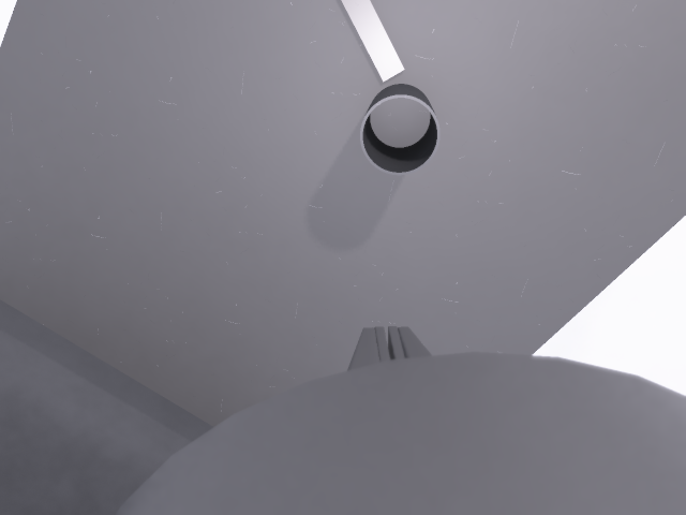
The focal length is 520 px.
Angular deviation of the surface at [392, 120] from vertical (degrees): 90
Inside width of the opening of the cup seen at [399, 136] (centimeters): 5.3
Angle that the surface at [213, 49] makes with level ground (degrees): 0
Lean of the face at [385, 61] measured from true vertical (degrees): 90
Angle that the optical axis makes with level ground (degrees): 65
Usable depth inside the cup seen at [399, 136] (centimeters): 8.1
